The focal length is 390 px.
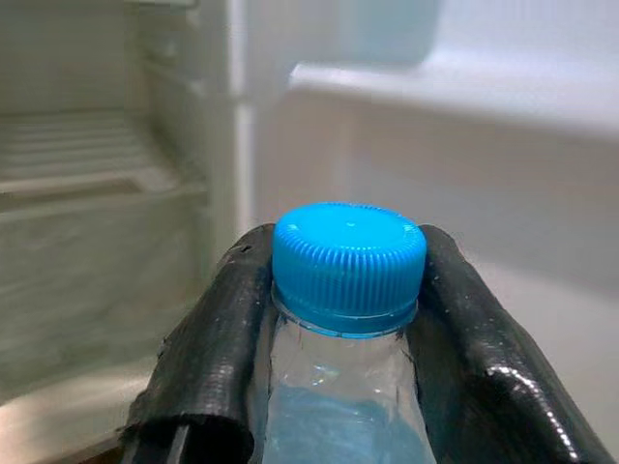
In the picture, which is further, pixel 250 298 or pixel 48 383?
pixel 48 383

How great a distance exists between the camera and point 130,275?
1.398ft

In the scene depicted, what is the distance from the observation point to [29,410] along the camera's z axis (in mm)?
396

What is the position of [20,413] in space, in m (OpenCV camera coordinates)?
(-0.287, 0.185, 0.393)

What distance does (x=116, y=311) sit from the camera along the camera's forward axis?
0.439m

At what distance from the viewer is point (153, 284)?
0.445 meters

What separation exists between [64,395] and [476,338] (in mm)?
476

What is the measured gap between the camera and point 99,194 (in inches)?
14.47

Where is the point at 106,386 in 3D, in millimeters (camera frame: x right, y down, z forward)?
(-217, 171, 422)

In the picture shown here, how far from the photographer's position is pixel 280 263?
73mm

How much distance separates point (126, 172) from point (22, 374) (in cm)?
25.0

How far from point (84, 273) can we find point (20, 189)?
10.4 centimetres

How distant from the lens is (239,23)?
243 millimetres

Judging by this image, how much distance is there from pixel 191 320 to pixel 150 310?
436mm

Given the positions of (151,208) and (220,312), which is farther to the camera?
(151,208)

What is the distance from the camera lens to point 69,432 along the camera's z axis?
1.258 feet

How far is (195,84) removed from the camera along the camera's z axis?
33.8 cm

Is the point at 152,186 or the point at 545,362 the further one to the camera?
the point at 152,186

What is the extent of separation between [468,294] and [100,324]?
18.22 inches

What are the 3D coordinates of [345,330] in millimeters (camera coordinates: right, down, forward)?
(7, 18, 69)

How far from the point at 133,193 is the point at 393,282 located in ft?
1.206
